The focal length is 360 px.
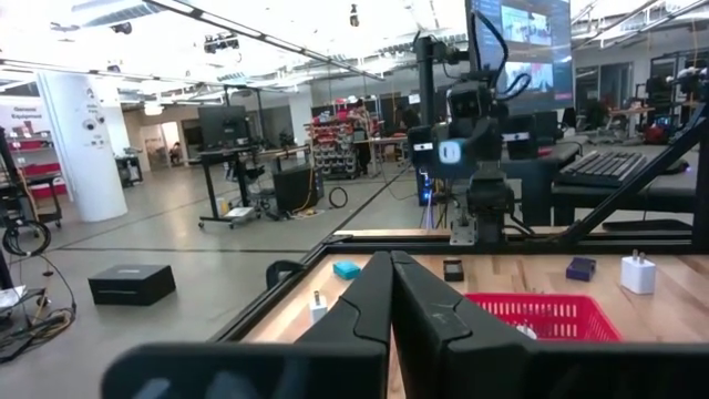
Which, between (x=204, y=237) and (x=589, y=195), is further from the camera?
(x=204, y=237)

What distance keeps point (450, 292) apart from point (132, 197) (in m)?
6.514

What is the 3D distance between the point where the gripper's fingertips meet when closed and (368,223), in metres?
3.441

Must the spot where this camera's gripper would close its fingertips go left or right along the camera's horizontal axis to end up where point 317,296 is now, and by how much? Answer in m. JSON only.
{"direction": "left", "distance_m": 0.069}

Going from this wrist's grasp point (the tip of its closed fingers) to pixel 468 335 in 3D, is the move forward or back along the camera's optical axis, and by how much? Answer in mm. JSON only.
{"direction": "back", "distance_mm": 50}

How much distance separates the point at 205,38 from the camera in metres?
4.907

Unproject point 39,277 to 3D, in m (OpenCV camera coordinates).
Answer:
(-2.847, 0.669, 3.173)

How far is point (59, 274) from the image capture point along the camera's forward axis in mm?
3201

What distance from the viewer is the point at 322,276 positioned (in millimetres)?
719

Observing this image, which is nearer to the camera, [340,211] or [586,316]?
[586,316]

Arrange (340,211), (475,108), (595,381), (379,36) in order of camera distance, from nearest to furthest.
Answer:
1. (595,381)
2. (475,108)
3. (340,211)
4. (379,36)

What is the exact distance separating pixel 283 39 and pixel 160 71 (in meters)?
1.825

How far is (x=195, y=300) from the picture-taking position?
8.248 ft

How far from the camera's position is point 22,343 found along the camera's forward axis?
2.206m

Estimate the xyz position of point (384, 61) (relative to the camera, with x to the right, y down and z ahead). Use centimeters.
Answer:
(38.8, -201.2, 510.1)

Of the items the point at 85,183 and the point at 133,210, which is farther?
the point at 133,210

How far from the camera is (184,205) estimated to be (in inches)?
206.79

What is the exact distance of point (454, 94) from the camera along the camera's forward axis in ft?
1.782

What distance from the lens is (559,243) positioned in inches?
27.40

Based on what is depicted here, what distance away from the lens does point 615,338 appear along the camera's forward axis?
356mm

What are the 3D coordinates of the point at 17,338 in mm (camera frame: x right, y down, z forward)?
(-2156, 860, 2254)

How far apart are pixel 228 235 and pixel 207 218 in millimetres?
650

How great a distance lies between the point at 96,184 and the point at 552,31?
5.369 m

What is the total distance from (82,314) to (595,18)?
19.964 ft

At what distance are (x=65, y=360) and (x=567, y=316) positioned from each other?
253.6cm

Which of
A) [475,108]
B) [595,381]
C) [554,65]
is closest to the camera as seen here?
[595,381]

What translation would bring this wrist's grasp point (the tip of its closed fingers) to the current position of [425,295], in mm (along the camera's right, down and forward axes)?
(4, 0, -34)
